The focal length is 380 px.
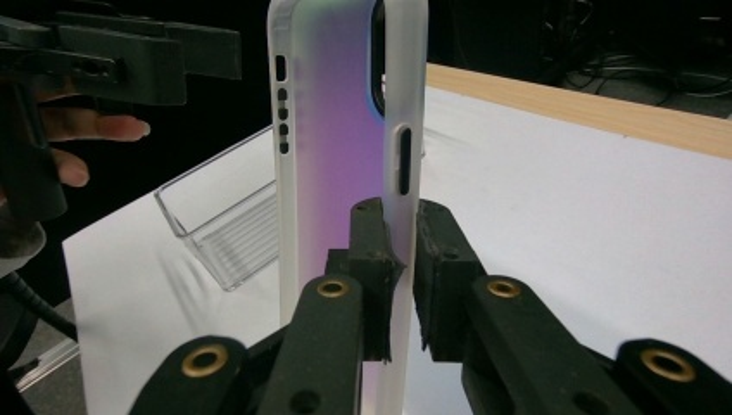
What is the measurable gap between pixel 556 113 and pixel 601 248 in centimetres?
23.0

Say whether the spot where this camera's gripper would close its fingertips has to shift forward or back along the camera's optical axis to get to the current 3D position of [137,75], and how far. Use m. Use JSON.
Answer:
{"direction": "forward", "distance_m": 0.039}

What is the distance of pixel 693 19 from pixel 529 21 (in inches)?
23.21

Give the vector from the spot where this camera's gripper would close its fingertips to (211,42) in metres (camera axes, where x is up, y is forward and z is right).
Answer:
(0.090, 0.077, -0.087)

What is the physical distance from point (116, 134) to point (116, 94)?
0.183 feet

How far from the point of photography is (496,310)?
0.064m

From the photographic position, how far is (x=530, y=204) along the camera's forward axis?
32.2cm

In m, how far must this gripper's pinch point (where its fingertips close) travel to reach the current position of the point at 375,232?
0.028

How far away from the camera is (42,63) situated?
150 millimetres

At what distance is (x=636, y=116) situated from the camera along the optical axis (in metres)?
0.409

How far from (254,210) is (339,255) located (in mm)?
348

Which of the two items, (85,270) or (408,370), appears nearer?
(408,370)

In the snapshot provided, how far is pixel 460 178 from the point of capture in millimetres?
370

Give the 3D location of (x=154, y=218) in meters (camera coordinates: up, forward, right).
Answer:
(-0.014, 0.447, -0.252)

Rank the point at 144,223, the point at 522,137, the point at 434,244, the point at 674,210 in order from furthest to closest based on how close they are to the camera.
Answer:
1. the point at 144,223
2. the point at 522,137
3. the point at 674,210
4. the point at 434,244

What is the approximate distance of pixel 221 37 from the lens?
0.622ft

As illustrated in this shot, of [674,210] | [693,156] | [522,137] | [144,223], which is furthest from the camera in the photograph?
[144,223]

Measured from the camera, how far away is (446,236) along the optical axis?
8.4cm

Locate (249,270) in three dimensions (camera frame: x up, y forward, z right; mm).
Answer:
(-58, 343, -106)

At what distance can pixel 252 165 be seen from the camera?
0.480 m

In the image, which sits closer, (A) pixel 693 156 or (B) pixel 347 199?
(B) pixel 347 199

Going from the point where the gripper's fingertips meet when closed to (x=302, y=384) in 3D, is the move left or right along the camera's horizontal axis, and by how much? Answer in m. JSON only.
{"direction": "left", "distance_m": 0.017}

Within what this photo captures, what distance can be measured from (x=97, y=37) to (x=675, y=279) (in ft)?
1.129

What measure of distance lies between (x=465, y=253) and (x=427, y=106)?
446mm

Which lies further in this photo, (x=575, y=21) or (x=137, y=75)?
(x=575, y=21)

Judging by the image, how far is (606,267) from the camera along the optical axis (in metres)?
0.261

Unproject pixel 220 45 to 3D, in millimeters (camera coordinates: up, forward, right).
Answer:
(82, 190, -74)
